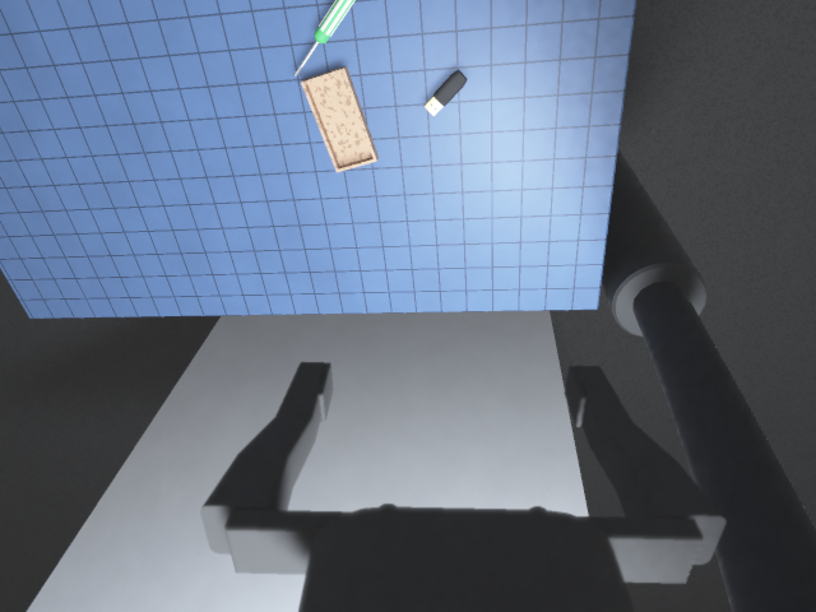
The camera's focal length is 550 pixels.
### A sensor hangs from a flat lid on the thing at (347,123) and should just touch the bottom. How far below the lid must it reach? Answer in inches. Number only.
0.3

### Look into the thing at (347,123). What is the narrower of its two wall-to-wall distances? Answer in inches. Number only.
1.4

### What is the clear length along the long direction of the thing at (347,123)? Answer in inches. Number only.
3.1

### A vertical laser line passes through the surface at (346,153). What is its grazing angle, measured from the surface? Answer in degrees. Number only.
90

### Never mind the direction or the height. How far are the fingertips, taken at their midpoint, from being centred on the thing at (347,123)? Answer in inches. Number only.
4.3

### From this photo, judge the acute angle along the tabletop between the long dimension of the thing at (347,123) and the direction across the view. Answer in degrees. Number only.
72

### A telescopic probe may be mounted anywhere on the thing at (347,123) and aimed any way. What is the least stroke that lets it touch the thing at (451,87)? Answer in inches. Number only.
2.2

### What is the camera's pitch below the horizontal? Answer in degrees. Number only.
55

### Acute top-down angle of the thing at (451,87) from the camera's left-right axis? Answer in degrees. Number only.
48

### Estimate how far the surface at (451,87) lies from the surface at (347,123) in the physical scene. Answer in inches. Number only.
3.9

